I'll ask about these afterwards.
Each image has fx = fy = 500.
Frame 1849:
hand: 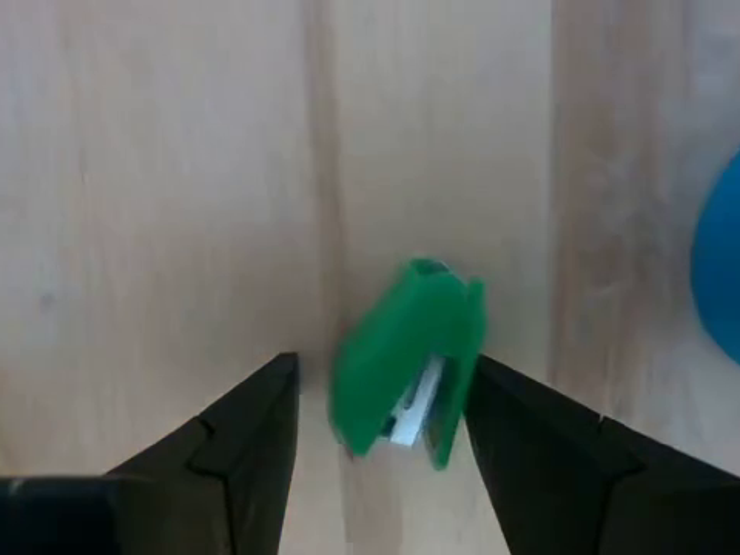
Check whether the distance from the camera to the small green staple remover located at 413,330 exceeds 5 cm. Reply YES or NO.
YES.

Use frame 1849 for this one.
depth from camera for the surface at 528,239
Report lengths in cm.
Approx. 11.0 cm.

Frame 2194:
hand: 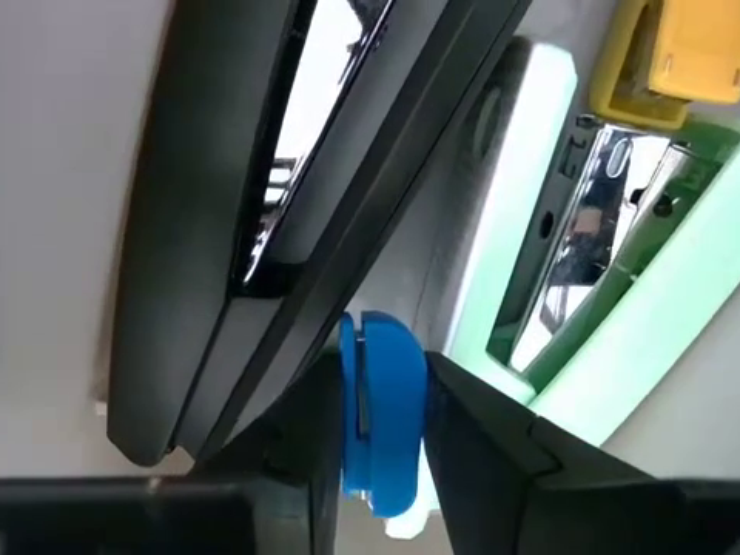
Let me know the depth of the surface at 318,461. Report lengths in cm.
Approx. 6.4 cm.

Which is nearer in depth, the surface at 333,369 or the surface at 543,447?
The surface at 543,447.

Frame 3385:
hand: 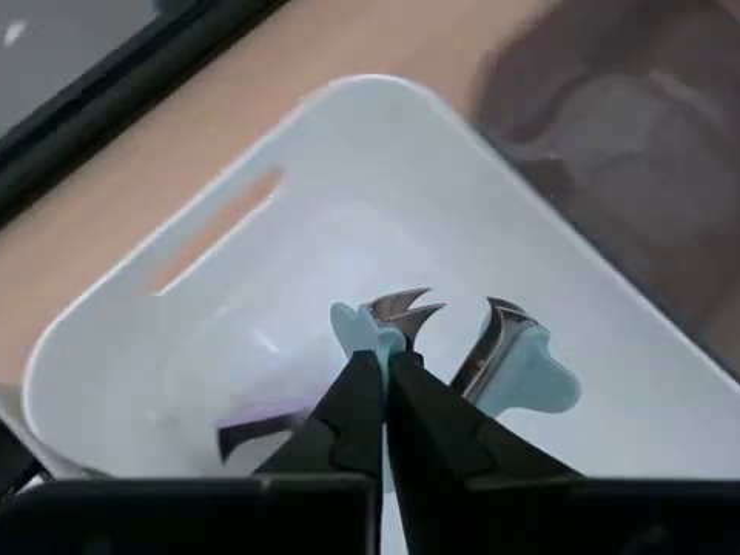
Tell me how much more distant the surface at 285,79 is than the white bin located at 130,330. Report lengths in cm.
Approx. 8.2 cm.

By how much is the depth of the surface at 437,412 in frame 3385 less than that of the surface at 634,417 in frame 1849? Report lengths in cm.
4.3 cm.

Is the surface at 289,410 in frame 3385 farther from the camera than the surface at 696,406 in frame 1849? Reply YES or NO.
YES.

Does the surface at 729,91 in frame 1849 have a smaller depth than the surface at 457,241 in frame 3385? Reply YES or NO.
YES.

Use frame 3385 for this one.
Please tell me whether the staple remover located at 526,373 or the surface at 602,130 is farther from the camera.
The surface at 602,130.

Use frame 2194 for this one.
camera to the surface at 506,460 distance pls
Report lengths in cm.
Approx. 6.5 cm.

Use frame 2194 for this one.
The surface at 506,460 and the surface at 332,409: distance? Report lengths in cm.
Approx. 2.8 cm.

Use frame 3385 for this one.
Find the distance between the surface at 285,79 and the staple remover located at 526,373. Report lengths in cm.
Approx. 16.9 cm.

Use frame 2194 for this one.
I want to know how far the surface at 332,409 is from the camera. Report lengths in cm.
Approx. 8.0 cm.

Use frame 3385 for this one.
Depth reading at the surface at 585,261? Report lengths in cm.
Approx. 13.9 cm.

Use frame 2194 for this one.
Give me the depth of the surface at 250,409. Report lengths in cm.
Approx. 10.7 cm.

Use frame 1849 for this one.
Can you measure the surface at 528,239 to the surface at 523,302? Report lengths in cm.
Approx. 1.4 cm.

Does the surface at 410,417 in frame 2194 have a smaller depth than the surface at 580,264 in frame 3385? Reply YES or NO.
YES.

